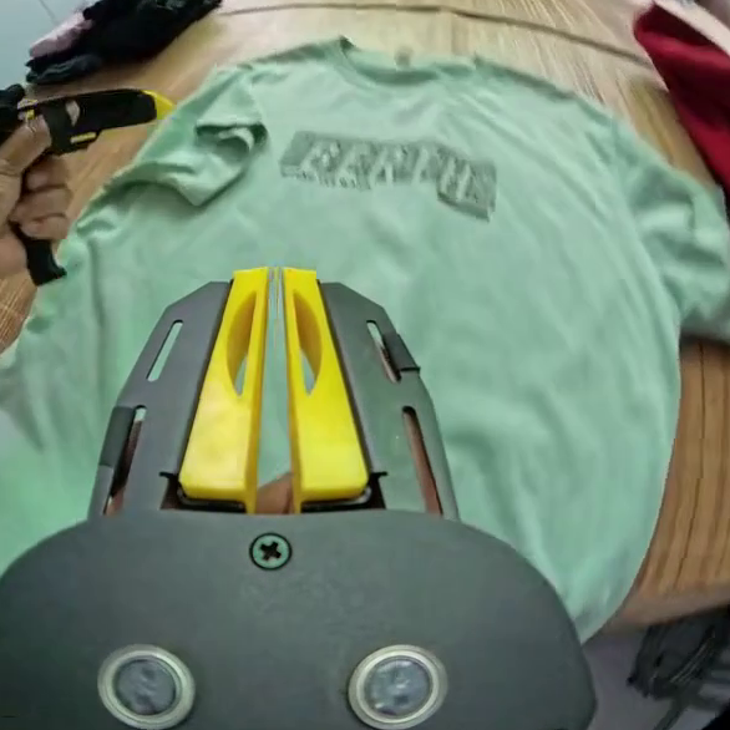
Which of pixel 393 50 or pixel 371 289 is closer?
pixel 371 289

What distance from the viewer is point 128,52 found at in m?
0.482

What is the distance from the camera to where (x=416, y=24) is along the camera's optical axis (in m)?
0.496

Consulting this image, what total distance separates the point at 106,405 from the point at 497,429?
365mm

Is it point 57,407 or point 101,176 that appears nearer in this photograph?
point 57,407

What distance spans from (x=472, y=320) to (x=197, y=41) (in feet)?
2.862

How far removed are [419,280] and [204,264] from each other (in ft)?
0.739

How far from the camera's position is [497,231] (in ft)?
1.155

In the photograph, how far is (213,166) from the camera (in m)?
0.375

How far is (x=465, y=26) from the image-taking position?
49.2 centimetres

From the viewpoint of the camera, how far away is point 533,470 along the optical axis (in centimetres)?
28.4

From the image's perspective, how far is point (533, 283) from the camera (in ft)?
1.099

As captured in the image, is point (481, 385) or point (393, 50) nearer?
point (481, 385)

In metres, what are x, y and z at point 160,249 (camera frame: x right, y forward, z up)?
(-0.235, 0.337, 0.128)

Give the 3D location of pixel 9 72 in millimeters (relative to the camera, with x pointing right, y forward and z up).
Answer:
(-1909, 731, 1551)

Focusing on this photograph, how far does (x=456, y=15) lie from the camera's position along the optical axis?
51.1 centimetres

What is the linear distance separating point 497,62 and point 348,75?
26.8 centimetres

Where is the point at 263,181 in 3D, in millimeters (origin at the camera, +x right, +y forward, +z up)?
(-118, 370, 223)

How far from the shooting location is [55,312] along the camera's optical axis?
30.6 centimetres

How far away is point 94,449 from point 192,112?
0.512m

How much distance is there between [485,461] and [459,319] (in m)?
0.127
